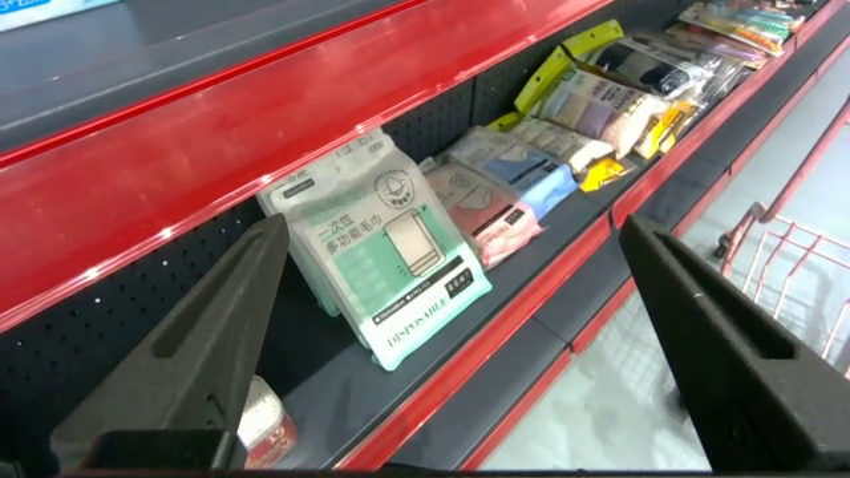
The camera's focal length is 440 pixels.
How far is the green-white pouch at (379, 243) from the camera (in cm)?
56.8
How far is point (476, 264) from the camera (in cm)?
56.8
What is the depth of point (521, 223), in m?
0.62
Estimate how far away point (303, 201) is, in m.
0.53
